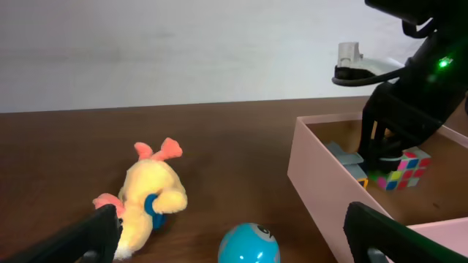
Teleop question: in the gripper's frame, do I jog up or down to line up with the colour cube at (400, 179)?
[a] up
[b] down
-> b
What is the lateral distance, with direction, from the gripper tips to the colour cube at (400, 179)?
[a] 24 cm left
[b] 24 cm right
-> b
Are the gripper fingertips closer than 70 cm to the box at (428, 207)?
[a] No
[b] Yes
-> b
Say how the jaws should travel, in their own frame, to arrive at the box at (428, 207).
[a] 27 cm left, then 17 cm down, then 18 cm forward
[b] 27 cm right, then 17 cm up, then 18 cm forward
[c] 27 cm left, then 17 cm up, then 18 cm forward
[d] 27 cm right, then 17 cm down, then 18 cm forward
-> d
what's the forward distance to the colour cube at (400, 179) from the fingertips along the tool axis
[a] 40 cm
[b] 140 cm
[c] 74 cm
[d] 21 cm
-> d
